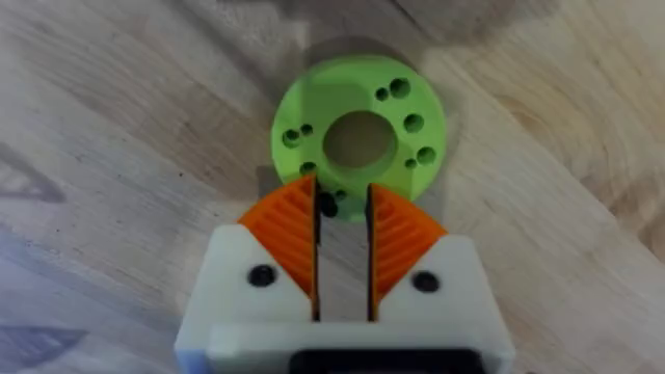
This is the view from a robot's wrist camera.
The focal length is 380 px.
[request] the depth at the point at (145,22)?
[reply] Somewhere near 18.1cm.
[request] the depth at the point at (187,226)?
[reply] Somewhere near 22.6cm.
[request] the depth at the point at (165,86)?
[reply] Somewhere near 19.3cm.
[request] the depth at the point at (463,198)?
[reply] Somewhere near 23.6cm.
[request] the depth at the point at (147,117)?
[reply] Somewhere near 19.9cm.
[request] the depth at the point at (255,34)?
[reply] Somewhere near 18.7cm.
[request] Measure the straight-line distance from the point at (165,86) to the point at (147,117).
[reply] roughly 2.0cm
